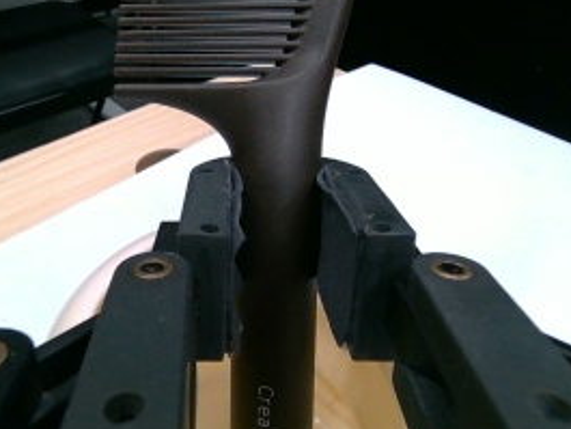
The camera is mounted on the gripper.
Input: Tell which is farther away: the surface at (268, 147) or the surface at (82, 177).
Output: The surface at (82, 177)
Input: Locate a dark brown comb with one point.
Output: (276, 156)
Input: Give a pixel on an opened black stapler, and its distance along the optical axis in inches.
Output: No opened black stapler visible
